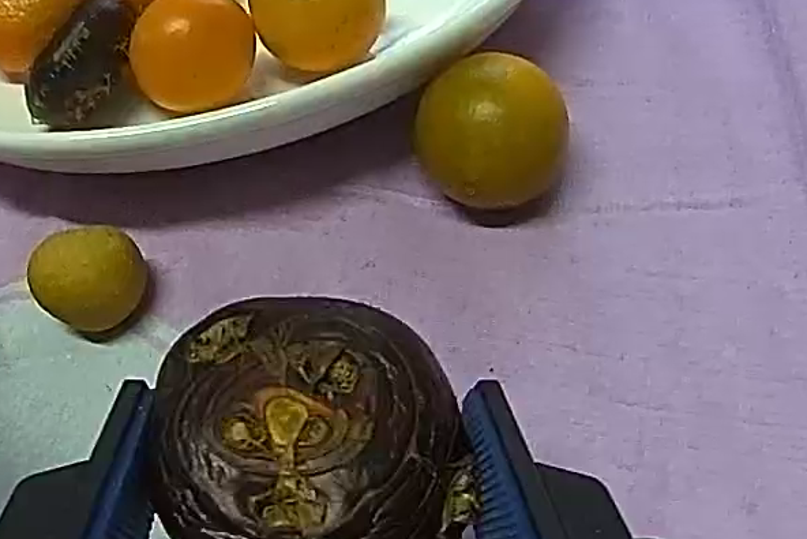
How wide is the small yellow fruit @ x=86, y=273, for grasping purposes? 28 mm
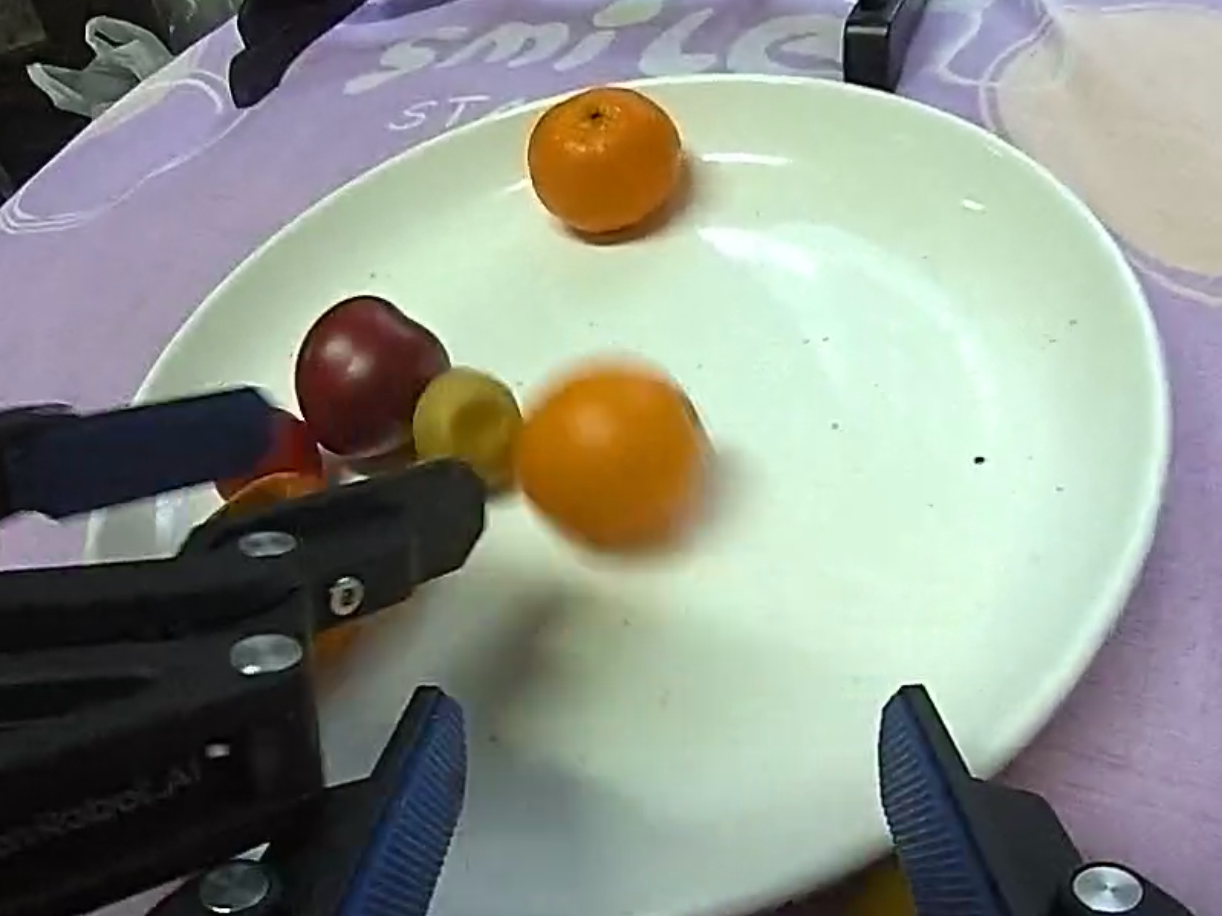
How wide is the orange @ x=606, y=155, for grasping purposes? 45 mm
